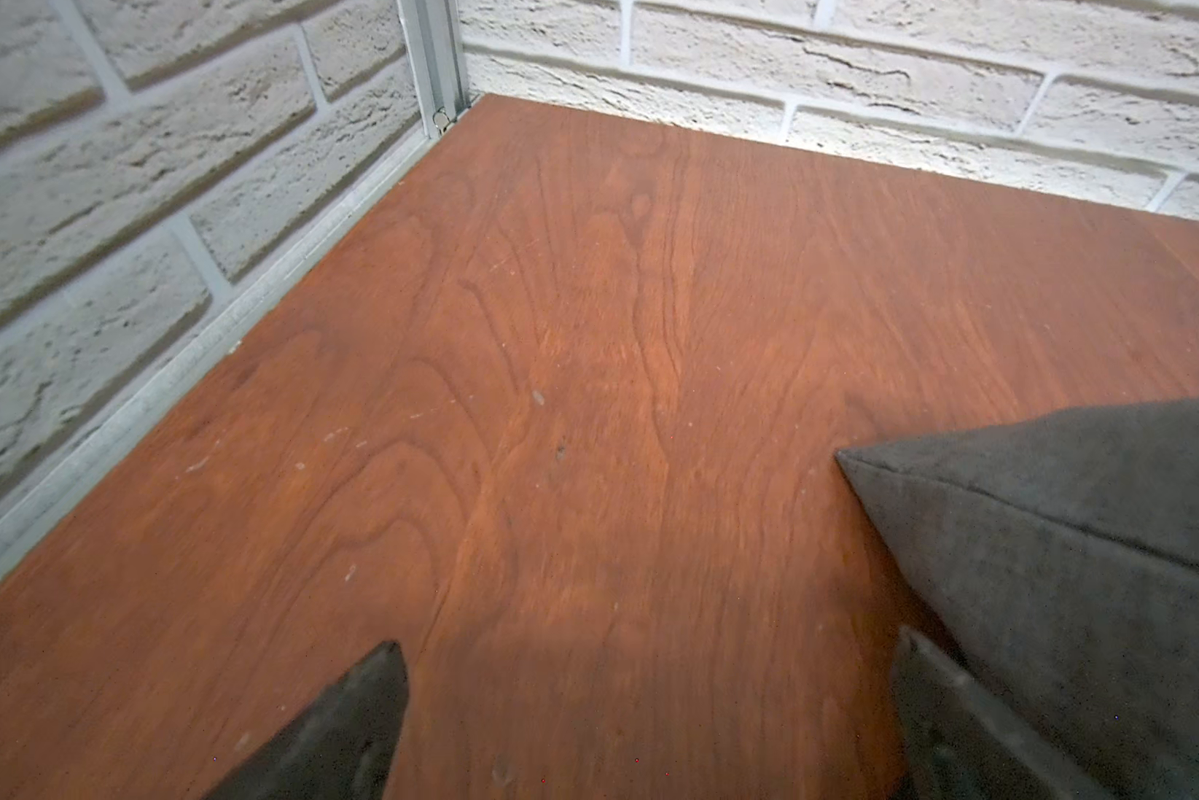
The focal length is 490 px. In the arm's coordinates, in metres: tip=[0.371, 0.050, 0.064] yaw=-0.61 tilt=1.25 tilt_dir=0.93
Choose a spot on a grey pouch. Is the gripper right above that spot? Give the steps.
Grey pouch: at (1138, 570)
Going straight down, the gripper lands at: (638, 721)
Gap right in the image ≈ 0.086 m
Gap up in the image ≈ 0.008 m
Image right, in the arm's axes = (cos(yaw), sin(yaw)) = (cos(-0.61), sin(-0.61)) = (0.820, -0.573)
Image up, in the arm's axes = (-sin(yaw), cos(yaw)) = (0.573, 0.820)
Move = gap right × image right + gap up × image up = 0.086 × (0.820, -0.573) + 0.008 × (0.573, 0.820) = (0.075, -0.043) m
Goal = tip + move = (0.371, 0.050) + (0.075, -0.043) = (0.446, 0.007) m
Distance to move = √(0.075² + (-0.043)²) = 0.086 m
Lined up (within 0.02 m)? 0.086 ≥ 0.02, so no
